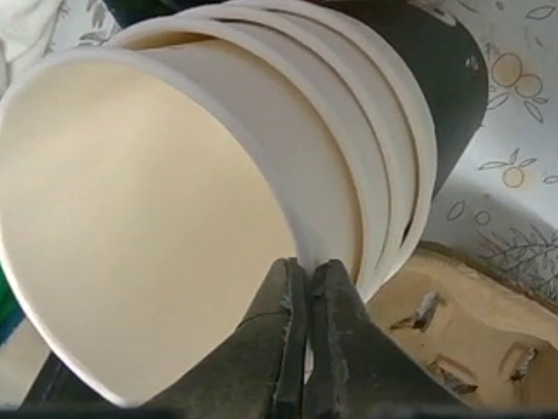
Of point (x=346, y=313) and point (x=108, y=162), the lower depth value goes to point (x=346, y=313).
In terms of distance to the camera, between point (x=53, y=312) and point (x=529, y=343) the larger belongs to point (x=529, y=343).
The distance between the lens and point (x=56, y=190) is 188 millimeters.
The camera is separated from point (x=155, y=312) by 199 millimeters.
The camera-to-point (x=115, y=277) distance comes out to 199 millimeters.
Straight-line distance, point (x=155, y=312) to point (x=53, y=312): 26 millimeters.
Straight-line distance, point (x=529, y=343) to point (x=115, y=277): 180 millimeters.
